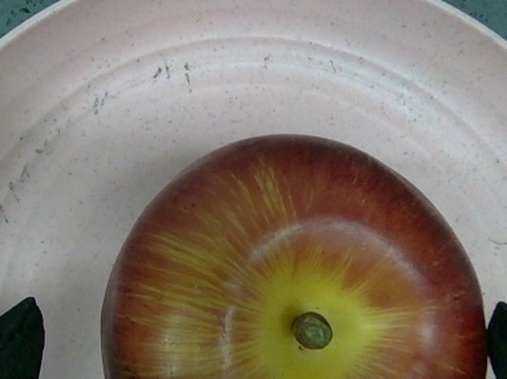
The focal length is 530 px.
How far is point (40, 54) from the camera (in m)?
0.155
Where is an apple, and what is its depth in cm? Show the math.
Location: (295, 322)
Edges: (103, 346), (483, 317)
Size in pixels = sqrt((483 - 103)^2 + (346 - 317)^2) = 381 px
Real size: about 7.0 cm
Depth = focal length * real size / size in pixels = 530 * 7.0 / 381 = 9.7 cm
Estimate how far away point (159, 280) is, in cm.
9.2
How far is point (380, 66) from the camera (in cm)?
17.6
